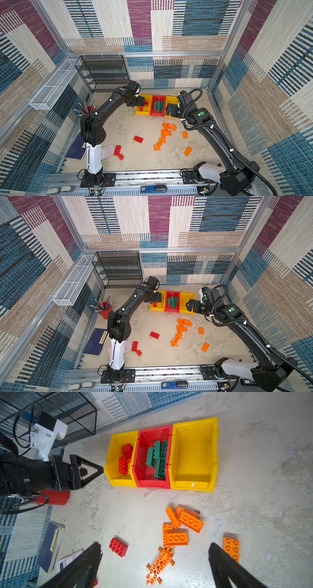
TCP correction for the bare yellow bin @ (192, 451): Right: 0.134 metres / up: 0.025 metres.
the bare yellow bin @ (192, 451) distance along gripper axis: 0.322 metres.
